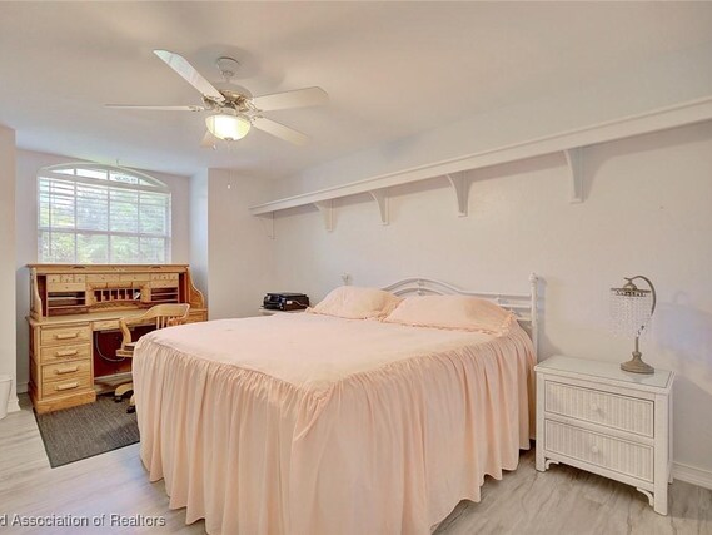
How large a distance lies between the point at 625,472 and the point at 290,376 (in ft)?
6.19

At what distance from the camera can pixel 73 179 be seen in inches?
153

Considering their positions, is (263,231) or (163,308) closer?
(163,308)

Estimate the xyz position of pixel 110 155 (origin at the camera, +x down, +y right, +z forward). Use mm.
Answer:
(-1158, -2553, 3728)

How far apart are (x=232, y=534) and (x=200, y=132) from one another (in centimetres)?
293

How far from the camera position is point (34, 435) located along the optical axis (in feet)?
8.78

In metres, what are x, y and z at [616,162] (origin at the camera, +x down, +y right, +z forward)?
(-0.67, 1.64, 2.44)

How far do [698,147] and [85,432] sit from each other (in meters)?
4.47

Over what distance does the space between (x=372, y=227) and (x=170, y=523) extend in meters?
2.86

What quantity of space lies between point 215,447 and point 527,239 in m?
2.43

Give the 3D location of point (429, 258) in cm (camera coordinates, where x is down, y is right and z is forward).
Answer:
(-8, 65, 336)

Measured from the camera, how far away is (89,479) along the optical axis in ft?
6.98

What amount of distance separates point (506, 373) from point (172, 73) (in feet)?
8.86

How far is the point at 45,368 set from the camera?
3.14 meters

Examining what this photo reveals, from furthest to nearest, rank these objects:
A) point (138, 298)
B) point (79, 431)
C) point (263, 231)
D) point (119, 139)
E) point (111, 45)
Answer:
1. point (263, 231)
2. point (138, 298)
3. point (119, 139)
4. point (79, 431)
5. point (111, 45)

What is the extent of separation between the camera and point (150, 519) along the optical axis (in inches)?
70.9

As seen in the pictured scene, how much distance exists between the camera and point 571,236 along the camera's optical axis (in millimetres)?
2597

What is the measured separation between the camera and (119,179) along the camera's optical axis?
13.9 ft

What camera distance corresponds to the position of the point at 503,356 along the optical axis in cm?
231

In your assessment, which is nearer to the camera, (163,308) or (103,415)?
(103,415)

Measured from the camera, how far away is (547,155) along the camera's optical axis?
2697 mm

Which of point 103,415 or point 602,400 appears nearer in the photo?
point 602,400

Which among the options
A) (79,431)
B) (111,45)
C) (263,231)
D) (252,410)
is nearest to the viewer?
(252,410)
